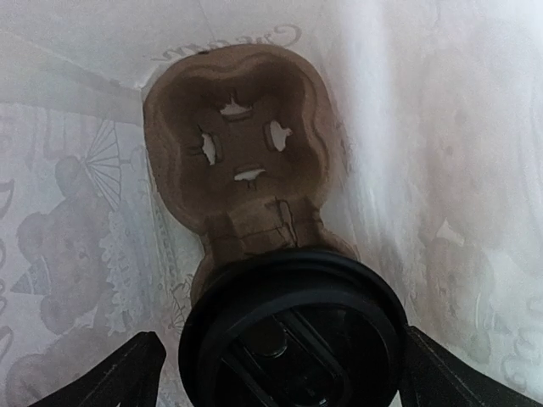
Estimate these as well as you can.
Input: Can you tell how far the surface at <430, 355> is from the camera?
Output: 0.072 metres
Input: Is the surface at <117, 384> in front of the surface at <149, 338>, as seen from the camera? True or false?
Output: True
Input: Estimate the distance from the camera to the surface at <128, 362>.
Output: 0.075 metres
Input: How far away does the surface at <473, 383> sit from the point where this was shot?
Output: 0.052 metres
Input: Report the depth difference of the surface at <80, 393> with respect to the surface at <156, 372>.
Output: -0.043 metres
